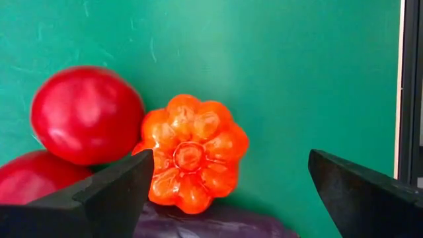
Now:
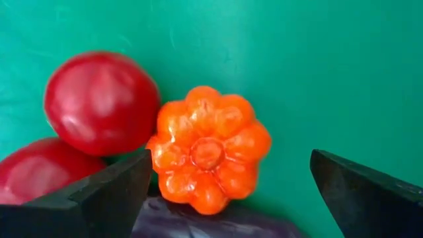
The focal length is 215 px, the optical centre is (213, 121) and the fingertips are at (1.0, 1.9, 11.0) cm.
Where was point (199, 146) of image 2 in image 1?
[181, 150]
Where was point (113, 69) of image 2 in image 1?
[97, 83]
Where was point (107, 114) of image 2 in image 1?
[93, 125]
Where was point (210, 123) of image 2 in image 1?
[190, 128]
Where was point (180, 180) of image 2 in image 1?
[165, 182]
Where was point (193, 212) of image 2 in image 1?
[179, 213]
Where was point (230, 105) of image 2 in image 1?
[209, 110]
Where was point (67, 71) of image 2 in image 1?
[52, 86]
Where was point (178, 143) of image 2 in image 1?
[161, 148]
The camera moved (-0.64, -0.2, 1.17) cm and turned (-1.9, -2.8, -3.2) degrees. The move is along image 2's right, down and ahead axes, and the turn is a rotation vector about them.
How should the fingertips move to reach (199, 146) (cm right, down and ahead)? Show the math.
Same point in image 1: (181, 150)
Lens distortion: small
Without the rotation = (181, 150) rotated by (1.9, 2.8, 3.2) degrees = (190, 141)
Disparity in x = 190 − 199 = -9 px, too small to triangulate
Estimated depth ≈ 13.3 cm
Right of the camera = (x − centre x) × depth / focal length = (199 − 213) × 13.3 / 215 = -0.9 cm
Down from the camera = (y − centre y) × depth / focal length = (146 − 121) × 13.3 / 215 = 1.5 cm
From the fingertips = (right, down, depth) − fingertips = (-0.9, 1.5, 13.3) − (1.0, 1.9, 11.0) = (-1.9, -0.4, 2.3) cm
Between the fingers? no
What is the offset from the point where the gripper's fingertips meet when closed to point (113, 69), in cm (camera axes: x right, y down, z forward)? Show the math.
Same point in image 1: (97, 83)
Lens distortion: small
Without the rotation = (97, 83) rotated by (1.9, 2.8, 3.2) degrees = (112, 71)
Disparity in y = 71 − 69 = 2 px, too small to triangulate
Estimated depth ≈ 12.6 cm
Right of the camera = (x − centre x) × depth / focal length = (113 − 213) × 12.6 / 215 = -5.9 cm
Down from the camera = (y − centre y) × depth / focal length = (69 − 121) × 12.6 / 215 = -3.0 cm
From the fingertips = (right, down, depth) − fingertips = (-5.9, -3.0, 12.6) − (1.0, 1.9, 11.0) = (-6.9, -4.9, 1.6) cm
Between the fingers? no
